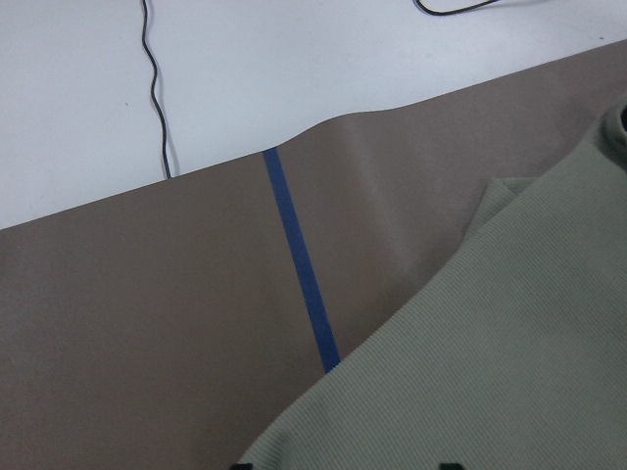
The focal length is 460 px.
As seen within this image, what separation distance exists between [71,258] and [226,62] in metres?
0.287

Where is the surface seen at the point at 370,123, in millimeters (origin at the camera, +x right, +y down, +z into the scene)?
(39, -79, 314)

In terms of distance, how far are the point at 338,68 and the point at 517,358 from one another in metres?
0.341

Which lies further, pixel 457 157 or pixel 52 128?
pixel 52 128

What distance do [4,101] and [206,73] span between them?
0.750 ft

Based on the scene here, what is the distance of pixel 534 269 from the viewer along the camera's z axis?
26.3cm

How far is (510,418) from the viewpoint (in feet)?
0.767

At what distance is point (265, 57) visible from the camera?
19.24 inches

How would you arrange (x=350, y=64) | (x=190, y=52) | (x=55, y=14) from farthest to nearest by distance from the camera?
(x=55, y=14)
(x=190, y=52)
(x=350, y=64)

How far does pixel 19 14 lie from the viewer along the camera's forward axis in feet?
1.826

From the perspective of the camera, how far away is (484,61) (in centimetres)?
45.2

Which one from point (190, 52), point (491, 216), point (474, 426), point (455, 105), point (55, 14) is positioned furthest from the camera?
point (55, 14)

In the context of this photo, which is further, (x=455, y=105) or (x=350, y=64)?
(x=350, y=64)

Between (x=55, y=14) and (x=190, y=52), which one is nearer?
(x=190, y=52)

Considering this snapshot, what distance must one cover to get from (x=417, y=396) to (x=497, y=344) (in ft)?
0.175

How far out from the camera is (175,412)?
254 millimetres

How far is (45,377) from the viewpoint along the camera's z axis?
26.9 cm

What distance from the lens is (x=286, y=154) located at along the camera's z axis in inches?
12.33

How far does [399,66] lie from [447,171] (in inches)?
8.40

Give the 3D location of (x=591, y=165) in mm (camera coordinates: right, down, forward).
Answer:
(172, -45, 283)

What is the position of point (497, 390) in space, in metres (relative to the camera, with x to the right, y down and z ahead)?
(0.096, 0.080, 0.240)

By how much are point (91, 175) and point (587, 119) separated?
426 mm

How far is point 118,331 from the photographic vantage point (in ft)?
0.907
